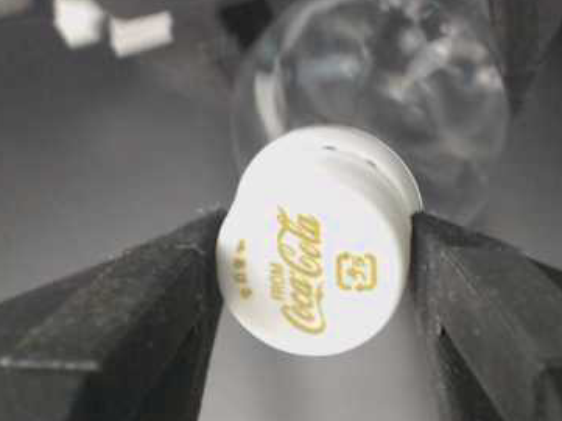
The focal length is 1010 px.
How far back from the lens is the spot at (x=84, y=412)? (Unit: meters) Answer in JSON.
Answer: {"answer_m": 0.091}
Depth-wise, the spot at (x=528, y=39) or the spot at (x=61, y=88): which comes first? Answer in JSON.
Answer: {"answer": "spot at (x=528, y=39)"}
When you look at this picture and think about how far things are from the camera, which would you say is nearer, the spot at (x=425, y=99) or the spot at (x=343, y=300)? Answer in JSON.
Answer: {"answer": "spot at (x=343, y=300)"}
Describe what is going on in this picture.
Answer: Two dark gripper fingers are on either side of a white cap with gold printing, on a clear plastic bottle seen from above. The background is a blurry grey surface, with a couple of small white objects near the top left.
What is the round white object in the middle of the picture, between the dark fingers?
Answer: It is a white bottle cap with gold Coca-Cola lettering.
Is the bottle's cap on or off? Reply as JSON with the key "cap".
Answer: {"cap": "on"}
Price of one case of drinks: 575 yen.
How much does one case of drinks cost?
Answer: One case of drinks costs 575 yen.
ok so the cap @ (x=316, y=262) and the spot at (x=556, y=123), which one is further away from the camera in this shot
Answer in JSON.
Answer: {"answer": "spot at (x=556, y=123)"}
